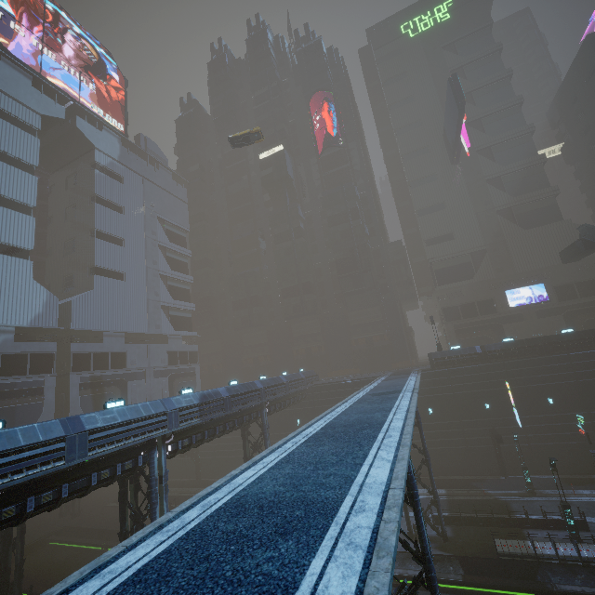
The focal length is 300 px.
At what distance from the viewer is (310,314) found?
57062 mm

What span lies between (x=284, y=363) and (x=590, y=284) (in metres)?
51.8

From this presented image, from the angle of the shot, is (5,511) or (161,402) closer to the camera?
(5,511)

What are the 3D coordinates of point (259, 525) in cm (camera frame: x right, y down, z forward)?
(-70, 422, 550)

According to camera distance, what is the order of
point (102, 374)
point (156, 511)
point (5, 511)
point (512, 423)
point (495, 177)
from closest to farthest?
point (5, 511) → point (156, 511) → point (512, 423) → point (102, 374) → point (495, 177)

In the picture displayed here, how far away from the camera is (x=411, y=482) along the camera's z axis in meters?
12.6

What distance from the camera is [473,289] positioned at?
49969 millimetres

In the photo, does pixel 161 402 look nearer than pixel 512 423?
Yes

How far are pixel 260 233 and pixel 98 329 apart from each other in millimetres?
38201

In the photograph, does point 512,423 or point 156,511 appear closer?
point 156,511

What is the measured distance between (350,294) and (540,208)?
3356 cm

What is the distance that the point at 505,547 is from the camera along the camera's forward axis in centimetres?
2098

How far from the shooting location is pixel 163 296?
2167 inches

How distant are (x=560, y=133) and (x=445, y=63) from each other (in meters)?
26.0

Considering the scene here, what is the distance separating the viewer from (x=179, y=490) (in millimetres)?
43750

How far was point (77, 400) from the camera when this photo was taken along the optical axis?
125 ft

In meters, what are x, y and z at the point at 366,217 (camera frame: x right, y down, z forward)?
(13.80, -16.02, 59.28)

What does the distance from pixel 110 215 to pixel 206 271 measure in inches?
948

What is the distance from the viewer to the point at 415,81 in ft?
196

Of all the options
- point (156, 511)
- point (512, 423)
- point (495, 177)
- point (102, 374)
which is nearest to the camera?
point (156, 511)

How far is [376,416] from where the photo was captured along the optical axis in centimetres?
1362

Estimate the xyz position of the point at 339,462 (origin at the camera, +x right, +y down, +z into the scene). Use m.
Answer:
(1.17, 4.58, 8.26)

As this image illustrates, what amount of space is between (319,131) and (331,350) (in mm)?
47715
